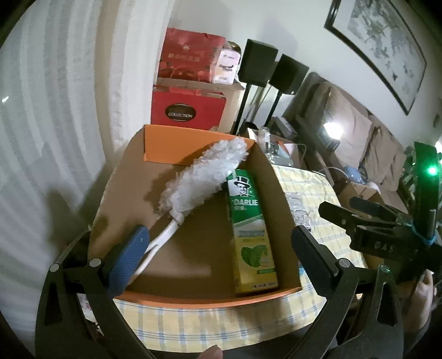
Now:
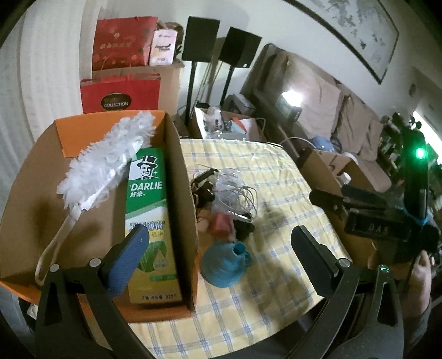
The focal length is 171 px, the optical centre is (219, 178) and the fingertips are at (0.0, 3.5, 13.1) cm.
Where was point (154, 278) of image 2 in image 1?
[260, 271]
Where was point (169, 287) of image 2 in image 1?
[270, 278]
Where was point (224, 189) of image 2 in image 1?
[295, 209]
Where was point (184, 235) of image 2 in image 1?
[280, 241]
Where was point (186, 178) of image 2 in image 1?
[284, 200]
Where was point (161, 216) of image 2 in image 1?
[261, 226]
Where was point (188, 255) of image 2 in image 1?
[284, 254]
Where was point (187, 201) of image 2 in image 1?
[285, 217]
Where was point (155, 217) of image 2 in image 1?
[257, 227]
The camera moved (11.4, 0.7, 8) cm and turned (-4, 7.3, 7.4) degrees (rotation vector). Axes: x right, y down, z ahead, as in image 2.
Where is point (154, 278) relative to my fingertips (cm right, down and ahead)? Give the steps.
Match in image 1: (260, 271)
Lens distortion: too large to triangulate
Depth ≈ 14.6 cm
Right of the camera ≈ -6.8 cm
Down from the camera ≈ 10.4 cm
Offset = (right, down, depth) - fingertips = (-6.8, 10.4, 14.6) - (0.0, 3.5, 13.1) = (-6.8, 6.9, 1.5) cm
Between the fingers? no
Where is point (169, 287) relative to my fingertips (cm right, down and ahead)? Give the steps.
Match in image 1: (270, 278)
Lens distortion: too large to triangulate
Depth ≈ 14.3 cm
Right of the camera ≈ -5.1 cm
Down from the camera ≈ 11.2 cm
Offset = (right, down, depth) - fingertips = (-5.1, 11.2, 14.3) - (0.0, 3.5, 13.1) = (-5.1, 7.7, 1.2) cm
Between the fingers? no
